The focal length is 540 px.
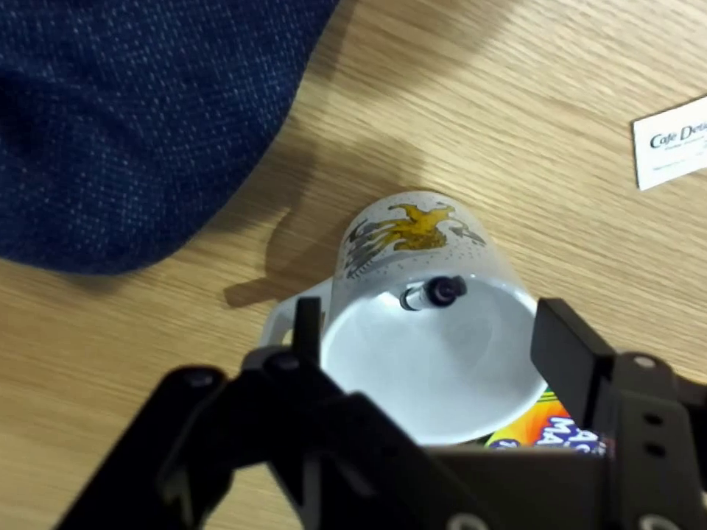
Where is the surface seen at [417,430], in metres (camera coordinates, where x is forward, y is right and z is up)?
(0.242, 0.028, -0.074)

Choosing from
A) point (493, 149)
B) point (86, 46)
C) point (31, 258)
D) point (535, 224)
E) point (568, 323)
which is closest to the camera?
point (568, 323)

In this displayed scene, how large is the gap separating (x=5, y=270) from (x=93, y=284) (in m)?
0.05

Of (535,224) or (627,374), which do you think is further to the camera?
(535,224)

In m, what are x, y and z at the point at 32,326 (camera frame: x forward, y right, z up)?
(0.317, -0.194, -0.037)

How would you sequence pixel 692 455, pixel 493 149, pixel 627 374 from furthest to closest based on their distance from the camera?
pixel 493 149 → pixel 627 374 → pixel 692 455

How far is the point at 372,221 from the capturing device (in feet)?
0.84

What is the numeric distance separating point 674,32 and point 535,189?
8.6cm

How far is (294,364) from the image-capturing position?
0.12m

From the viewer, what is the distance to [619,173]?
0.28 meters

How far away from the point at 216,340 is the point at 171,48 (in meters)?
0.18

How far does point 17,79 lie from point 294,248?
0.15m

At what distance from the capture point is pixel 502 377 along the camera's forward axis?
24.3cm

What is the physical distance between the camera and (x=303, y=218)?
286mm

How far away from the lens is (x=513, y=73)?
24.8 cm

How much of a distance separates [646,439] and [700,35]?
0.22 m

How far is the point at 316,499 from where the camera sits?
103 millimetres

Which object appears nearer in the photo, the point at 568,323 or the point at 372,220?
the point at 568,323

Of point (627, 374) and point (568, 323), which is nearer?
point (627, 374)

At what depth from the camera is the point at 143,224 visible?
0.686ft

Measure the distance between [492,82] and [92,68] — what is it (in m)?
0.17

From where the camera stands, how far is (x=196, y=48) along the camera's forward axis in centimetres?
20.2

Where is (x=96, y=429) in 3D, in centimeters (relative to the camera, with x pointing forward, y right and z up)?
(36.9, -17.9, -11.5)
